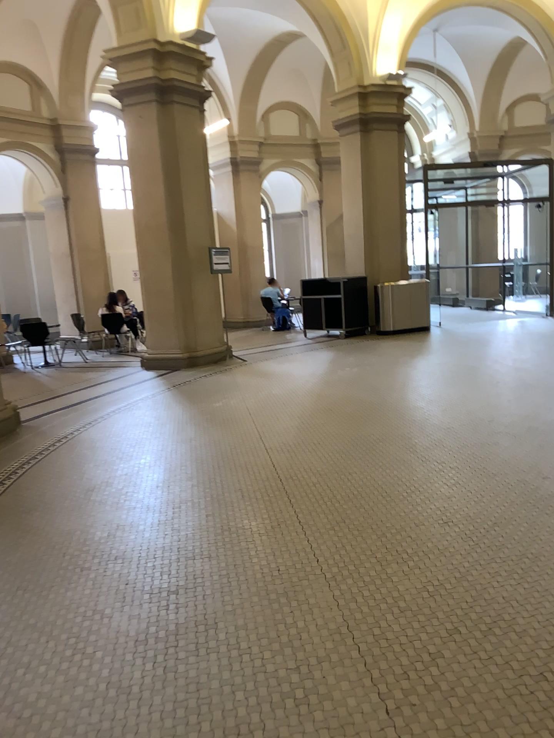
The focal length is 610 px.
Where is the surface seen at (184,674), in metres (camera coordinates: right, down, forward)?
(-0.33, 1.09, 2.18)

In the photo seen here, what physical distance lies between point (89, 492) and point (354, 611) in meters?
2.25

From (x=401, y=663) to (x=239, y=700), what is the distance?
0.58 m

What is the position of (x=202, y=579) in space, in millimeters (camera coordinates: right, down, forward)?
(-352, 984, 2840)

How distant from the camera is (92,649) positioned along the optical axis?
7.77 ft

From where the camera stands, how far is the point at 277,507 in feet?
11.9

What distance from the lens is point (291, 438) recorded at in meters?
4.98

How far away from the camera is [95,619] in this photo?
8.43 ft

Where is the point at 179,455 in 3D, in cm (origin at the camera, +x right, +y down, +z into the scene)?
(-77, 69, 475)

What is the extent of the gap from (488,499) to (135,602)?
2.04 m

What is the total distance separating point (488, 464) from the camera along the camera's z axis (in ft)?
13.6

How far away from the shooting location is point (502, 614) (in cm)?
240

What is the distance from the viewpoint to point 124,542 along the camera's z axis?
331cm

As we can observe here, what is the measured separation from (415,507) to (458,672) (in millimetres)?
1420

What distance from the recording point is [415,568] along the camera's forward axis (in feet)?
9.20

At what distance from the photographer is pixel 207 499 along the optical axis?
3.84 meters
